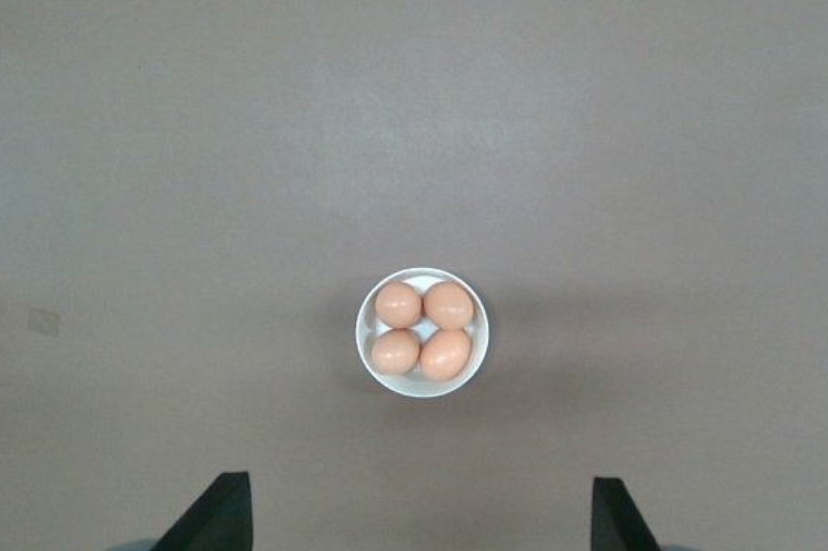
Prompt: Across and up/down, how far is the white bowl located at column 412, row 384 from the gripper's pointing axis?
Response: It's 34 millimetres to the left and 80 millimetres down in the gripper's frame.

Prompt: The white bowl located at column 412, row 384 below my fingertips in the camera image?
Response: No.

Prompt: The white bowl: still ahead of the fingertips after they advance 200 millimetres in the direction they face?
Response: Yes.

